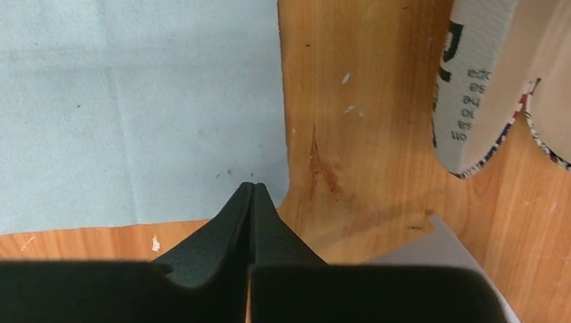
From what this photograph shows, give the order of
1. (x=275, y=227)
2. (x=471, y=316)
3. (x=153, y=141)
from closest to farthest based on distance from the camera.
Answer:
(x=471, y=316), (x=275, y=227), (x=153, y=141)

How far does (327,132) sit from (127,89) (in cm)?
7.0

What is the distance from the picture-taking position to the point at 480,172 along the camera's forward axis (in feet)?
0.532

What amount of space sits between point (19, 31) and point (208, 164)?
0.241 ft

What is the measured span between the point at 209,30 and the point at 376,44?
54 mm

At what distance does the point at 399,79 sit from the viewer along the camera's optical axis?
0.467ft

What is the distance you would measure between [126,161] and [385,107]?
9.3 centimetres

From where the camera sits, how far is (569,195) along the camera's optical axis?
17.1cm

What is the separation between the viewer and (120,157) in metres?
0.146

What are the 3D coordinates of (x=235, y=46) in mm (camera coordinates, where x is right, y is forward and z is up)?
(-16, 132, 37)

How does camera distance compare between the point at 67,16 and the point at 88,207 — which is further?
the point at 88,207

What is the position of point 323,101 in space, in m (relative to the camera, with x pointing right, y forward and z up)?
(0.013, 0.144, 0.021)

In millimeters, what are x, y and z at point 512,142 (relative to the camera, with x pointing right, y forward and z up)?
(84, 157, 7)

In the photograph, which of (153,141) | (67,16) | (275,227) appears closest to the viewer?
(275,227)

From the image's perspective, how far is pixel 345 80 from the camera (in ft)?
0.461

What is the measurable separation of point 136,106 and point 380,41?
0.274 feet

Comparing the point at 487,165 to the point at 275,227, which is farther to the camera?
the point at 487,165

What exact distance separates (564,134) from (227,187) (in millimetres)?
115

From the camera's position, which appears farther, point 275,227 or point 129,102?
point 129,102

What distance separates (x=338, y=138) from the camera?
5.92 inches

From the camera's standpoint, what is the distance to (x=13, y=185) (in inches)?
5.80

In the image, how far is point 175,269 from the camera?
7.5cm

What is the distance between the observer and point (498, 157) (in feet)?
0.524
